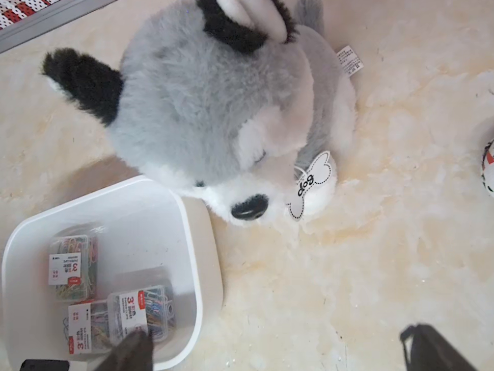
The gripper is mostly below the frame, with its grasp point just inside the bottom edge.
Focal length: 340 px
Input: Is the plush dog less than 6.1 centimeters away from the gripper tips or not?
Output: no
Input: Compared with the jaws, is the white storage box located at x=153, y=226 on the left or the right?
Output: left
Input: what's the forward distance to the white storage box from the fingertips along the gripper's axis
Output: approximately 26.1 centimeters
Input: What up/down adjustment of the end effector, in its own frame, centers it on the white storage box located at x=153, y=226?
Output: 15.3 centimeters down
